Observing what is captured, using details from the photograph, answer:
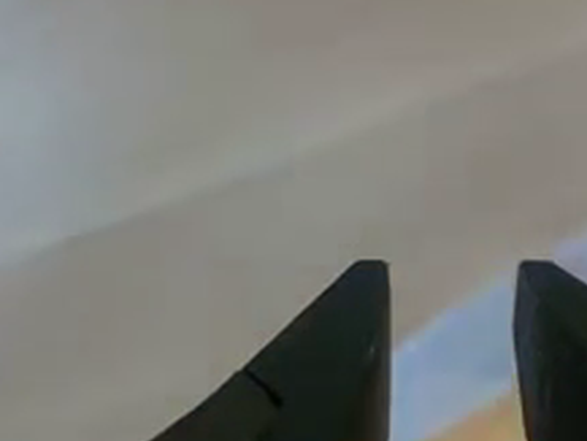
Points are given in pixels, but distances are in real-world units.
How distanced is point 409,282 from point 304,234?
0.090 ft

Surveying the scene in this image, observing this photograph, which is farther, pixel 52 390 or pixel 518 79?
pixel 52 390

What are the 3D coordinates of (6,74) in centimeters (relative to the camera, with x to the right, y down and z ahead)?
(-6.1, -3.2, 19.3)

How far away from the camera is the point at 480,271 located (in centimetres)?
20.3

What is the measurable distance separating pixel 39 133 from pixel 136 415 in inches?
2.97

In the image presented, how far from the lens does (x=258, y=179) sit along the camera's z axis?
19.9cm

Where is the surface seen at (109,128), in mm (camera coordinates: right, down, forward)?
(-40, -20, 197)

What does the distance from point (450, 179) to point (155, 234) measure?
69mm

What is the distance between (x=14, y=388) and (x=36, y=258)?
37 millimetres

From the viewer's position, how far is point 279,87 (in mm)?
190

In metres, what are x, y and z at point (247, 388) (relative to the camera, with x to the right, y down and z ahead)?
(-0.003, 0.013, 0.073)

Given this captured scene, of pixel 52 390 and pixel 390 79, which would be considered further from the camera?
pixel 52 390

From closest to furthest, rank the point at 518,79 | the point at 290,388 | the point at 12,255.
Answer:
the point at 290,388, the point at 518,79, the point at 12,255

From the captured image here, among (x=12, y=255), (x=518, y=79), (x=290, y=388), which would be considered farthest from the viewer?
(x=12, y=255)

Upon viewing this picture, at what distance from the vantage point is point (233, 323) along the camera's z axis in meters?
0.215

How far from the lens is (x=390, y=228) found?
20.1cm

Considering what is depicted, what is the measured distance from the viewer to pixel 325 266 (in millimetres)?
207

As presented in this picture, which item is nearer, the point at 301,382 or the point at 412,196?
the point at 301,382

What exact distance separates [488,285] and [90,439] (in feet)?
0.353

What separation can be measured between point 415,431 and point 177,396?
0.195ft

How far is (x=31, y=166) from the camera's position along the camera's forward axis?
0.202 metres

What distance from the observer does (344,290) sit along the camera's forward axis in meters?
0.096

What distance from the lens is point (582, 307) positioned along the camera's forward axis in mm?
88
